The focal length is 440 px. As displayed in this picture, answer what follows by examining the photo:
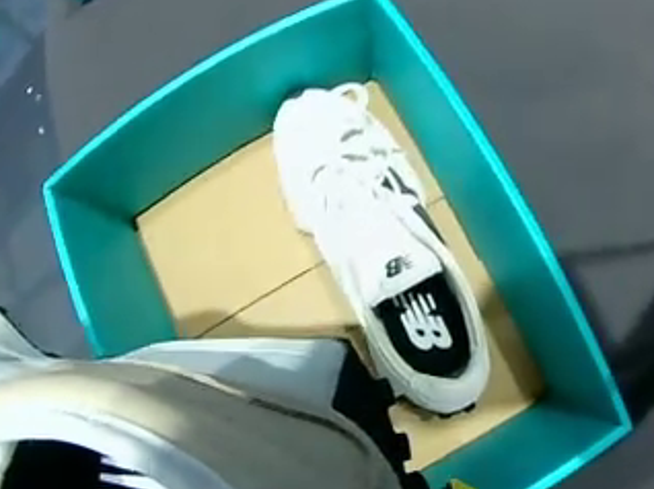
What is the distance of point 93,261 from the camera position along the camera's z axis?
12.69 inches

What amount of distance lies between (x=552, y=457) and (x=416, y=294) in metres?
0.16

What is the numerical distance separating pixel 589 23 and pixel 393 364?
1.513 ft

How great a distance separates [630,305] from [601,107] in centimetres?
21.8

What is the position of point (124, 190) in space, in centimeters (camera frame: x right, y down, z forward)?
(-19.2, -5.7, 37.8)

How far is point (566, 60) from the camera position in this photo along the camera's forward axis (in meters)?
0.41

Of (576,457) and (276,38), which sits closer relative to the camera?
(576,457)

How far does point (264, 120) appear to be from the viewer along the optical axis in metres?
0.41

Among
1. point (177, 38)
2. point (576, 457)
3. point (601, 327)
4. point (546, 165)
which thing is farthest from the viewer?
point (177, 38)

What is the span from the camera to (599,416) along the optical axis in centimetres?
24.5

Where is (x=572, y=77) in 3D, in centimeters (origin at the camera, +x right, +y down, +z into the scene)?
(25.3, -19.8, 40.0)

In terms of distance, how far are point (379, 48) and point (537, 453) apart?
0.35 metres

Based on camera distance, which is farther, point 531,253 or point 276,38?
point 276,38

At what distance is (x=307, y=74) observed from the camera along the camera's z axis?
369mm

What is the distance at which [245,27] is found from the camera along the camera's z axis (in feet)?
1.52

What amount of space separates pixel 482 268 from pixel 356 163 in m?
0.15

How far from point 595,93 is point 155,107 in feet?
1.41

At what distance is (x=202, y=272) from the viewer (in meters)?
0.41

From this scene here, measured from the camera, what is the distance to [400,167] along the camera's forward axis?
34.1 cm

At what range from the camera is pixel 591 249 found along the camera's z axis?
367 mm

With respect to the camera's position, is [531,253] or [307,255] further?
[307,255]

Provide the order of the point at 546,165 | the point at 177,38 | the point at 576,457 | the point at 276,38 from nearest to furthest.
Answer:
the point at 576,457 → the point at 276,38 → the point at 546,165 → the point at 177,38

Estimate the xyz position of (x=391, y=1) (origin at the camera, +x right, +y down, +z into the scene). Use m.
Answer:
(0.056, -0.284, 0.445)
